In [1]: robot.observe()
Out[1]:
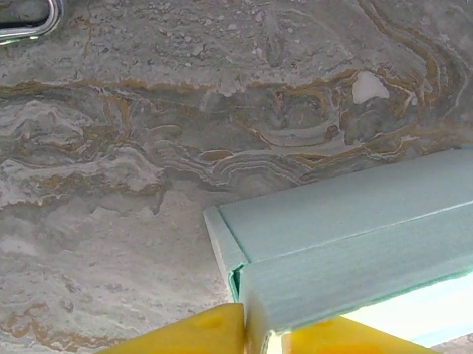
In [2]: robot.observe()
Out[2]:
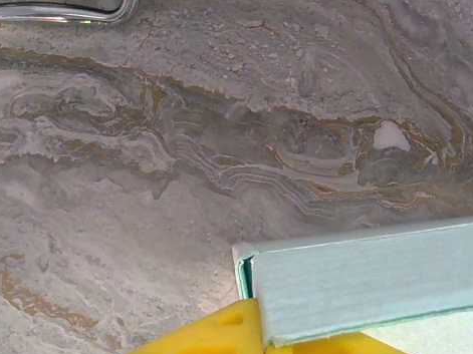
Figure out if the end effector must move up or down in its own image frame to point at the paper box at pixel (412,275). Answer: up
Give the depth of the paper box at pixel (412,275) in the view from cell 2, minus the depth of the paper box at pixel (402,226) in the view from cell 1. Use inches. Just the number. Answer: -1
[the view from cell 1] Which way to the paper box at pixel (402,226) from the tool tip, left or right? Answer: right
